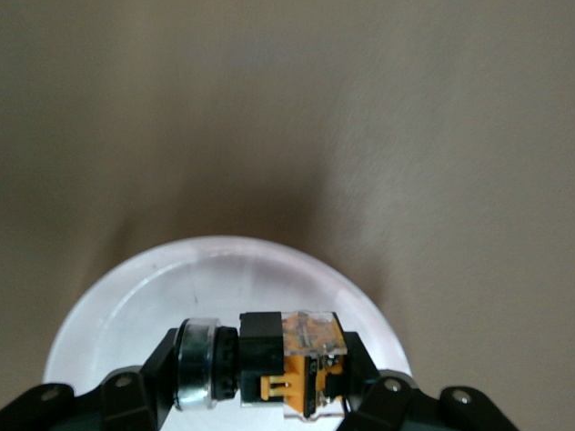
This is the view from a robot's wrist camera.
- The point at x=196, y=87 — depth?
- Somewhere near 17.4 cm.
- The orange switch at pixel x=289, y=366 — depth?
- Somewhere near 13.0 cm.
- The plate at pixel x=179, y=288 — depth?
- Somewhere near 18.1 cm.
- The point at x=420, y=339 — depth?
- Somewhere near 18.5 cm.
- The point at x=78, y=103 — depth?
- Somewhere near 17.7 cm.
